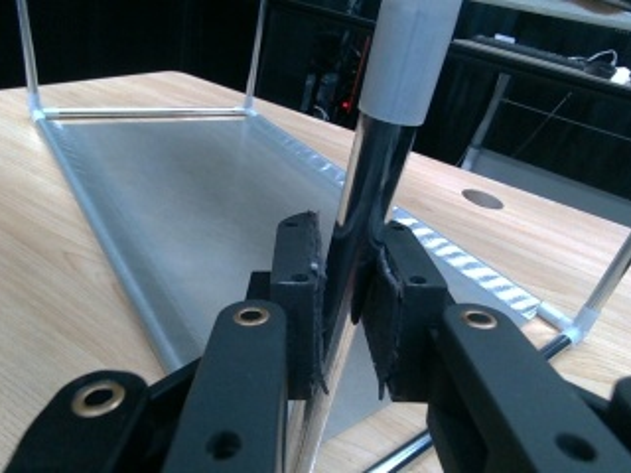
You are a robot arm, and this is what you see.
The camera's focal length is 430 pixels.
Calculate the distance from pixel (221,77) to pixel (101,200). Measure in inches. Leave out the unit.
58.7
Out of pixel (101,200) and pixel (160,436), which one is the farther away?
pixel (101,200)
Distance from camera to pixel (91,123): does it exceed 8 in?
Yes
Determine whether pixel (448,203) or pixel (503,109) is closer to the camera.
pixel (448,203)
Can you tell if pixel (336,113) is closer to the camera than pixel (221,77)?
No
